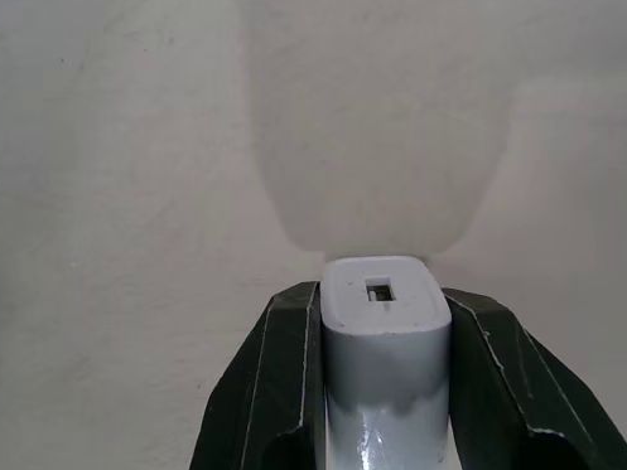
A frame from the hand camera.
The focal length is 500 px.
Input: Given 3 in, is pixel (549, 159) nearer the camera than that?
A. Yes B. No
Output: B
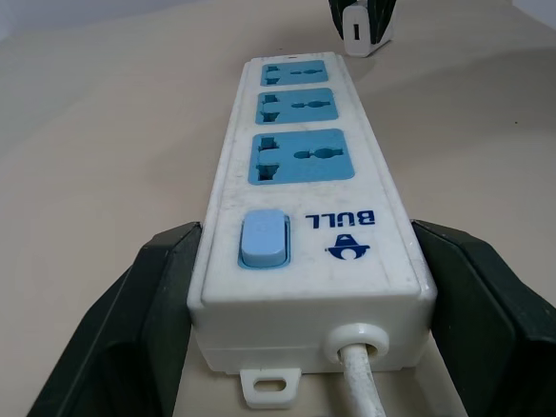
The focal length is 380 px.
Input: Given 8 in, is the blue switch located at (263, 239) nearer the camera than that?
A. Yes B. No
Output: A
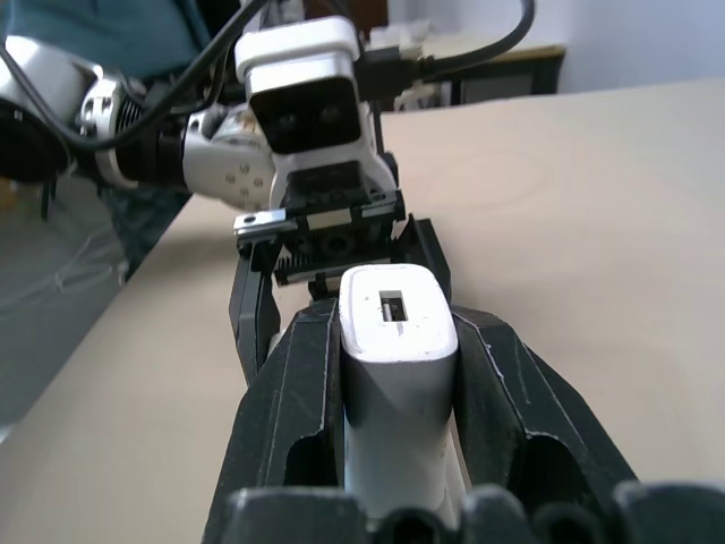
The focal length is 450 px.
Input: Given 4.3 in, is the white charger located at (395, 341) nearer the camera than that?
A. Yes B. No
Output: A
